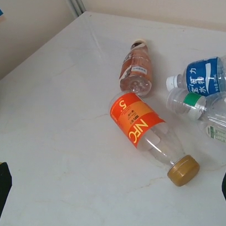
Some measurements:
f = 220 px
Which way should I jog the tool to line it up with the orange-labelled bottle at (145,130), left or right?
Right.
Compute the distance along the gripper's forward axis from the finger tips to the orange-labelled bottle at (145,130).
About 17.6 centimetres.
